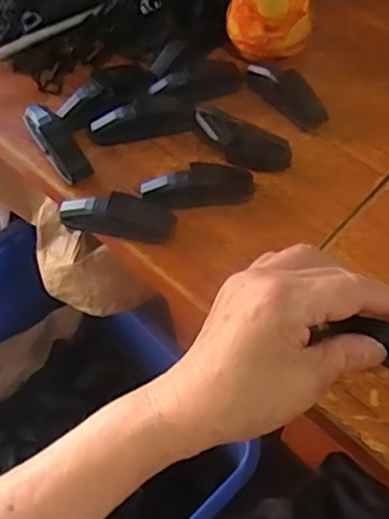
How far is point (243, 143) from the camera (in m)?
0.41
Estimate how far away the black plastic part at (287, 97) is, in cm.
44.5
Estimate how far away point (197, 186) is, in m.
0.39
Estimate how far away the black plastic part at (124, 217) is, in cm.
38.7
